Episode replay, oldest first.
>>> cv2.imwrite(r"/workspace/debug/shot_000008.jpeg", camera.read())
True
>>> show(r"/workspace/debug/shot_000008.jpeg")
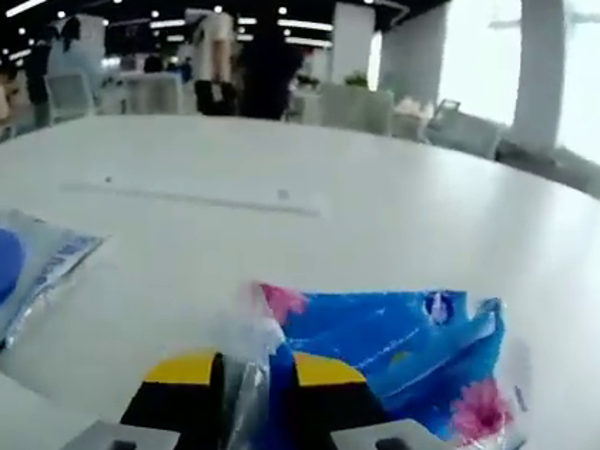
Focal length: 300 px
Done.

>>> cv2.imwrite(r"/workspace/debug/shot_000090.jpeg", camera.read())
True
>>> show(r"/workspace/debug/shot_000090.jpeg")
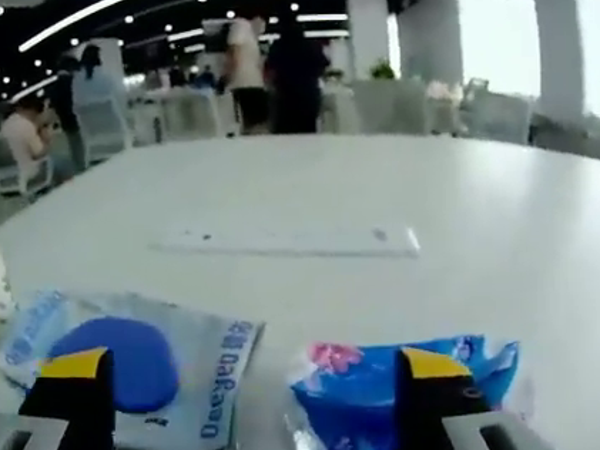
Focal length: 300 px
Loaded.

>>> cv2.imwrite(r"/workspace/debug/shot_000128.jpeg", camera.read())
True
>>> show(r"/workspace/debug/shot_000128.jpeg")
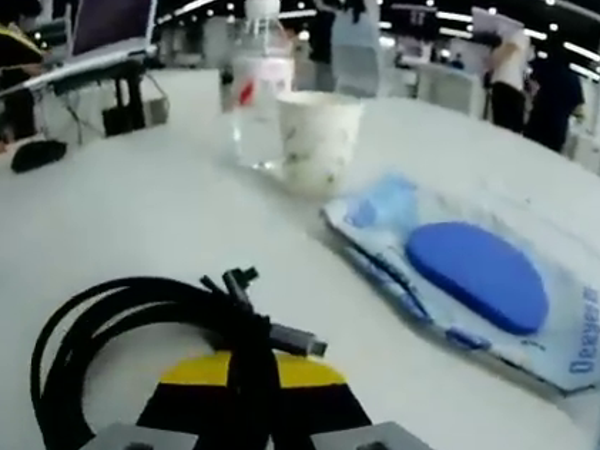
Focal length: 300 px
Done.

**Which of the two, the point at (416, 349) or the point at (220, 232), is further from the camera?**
The point at (220, 232), it's more distant.

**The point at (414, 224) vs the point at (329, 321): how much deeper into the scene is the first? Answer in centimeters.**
by 6.1 centimetres

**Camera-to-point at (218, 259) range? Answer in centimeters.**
Somewhere near 17.7 centimetres.

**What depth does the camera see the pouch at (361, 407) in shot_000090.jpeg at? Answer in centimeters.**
12.0 centimetres.

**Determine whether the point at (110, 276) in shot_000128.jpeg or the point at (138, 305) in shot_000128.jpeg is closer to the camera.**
Looks like the point at (138, 305) in shot_000128.jpeg.

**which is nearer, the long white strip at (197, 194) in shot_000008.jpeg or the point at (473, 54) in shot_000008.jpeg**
It looks like the long white strip at (197, 194) in shot_000008.jpeg is nearer.

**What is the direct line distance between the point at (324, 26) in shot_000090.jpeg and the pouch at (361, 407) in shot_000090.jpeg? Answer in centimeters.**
I get 606.3 centimetres.

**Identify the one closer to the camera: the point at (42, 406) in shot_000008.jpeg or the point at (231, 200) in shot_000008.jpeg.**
That's the point at (42, 406) in shot_000008.jpeg.

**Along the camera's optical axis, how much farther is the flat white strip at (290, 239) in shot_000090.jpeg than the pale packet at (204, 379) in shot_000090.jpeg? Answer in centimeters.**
Close to 17.2 centimetres.

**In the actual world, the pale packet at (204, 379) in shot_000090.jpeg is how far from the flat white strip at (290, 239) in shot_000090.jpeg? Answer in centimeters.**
19.3 centimetres

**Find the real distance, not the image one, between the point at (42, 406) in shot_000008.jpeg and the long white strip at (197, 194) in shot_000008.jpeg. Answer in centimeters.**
It's about 23.2 centimetres.

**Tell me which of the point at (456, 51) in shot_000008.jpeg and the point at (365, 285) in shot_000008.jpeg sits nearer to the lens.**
The point at (365, 285) in shot_000008.jpeg, it seems.

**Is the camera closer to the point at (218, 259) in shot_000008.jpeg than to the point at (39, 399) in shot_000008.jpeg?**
No

